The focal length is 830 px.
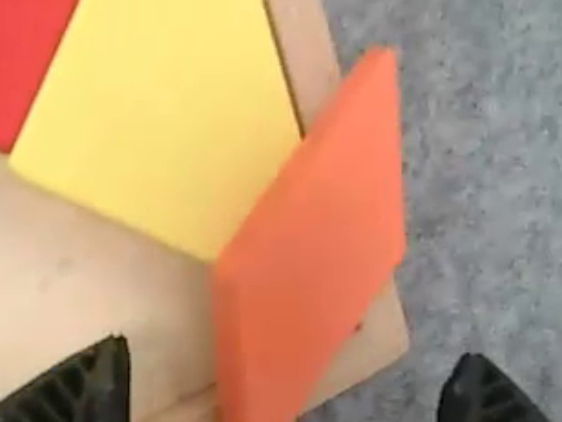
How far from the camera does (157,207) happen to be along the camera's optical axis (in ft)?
0.467

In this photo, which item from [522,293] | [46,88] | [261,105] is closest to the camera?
[46,88]

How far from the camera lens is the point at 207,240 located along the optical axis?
0.489ft

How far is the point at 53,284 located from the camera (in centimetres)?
13.9

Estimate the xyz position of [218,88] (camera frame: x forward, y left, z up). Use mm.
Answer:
(146, 11, 22)

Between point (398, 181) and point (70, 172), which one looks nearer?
point (70, 172)

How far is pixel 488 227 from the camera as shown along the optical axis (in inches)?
7.76

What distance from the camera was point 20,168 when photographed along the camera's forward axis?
0.128 meters

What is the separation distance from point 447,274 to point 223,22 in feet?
0.269

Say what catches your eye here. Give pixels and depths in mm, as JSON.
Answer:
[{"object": "yellow triangle", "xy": [156, 92], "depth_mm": 139}, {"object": "orange parallelogram", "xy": [320, 256], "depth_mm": 148}]

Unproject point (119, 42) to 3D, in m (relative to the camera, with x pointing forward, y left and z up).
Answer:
(0.135, 0.026, 0.028)

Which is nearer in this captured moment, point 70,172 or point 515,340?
point 70,172

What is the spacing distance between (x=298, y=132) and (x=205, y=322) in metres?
0.040

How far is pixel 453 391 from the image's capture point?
11.8cm

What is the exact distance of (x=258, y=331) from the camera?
0.141m

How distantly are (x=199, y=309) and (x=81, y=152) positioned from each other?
3.9 cm

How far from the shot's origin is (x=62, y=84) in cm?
13.0

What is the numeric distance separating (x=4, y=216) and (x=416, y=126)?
0.091 meters
